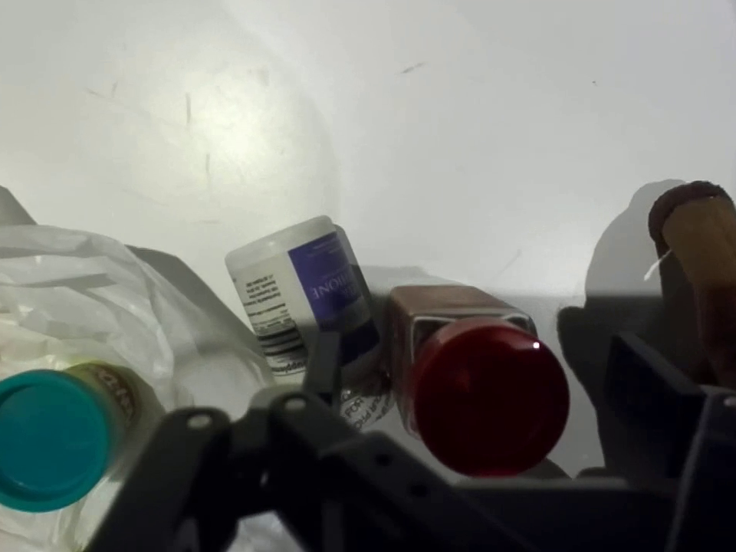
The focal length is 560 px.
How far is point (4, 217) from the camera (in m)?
0.244
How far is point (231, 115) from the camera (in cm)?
24.7
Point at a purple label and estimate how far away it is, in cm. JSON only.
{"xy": [320, 261], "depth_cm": 21.3}
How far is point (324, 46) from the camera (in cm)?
24.5
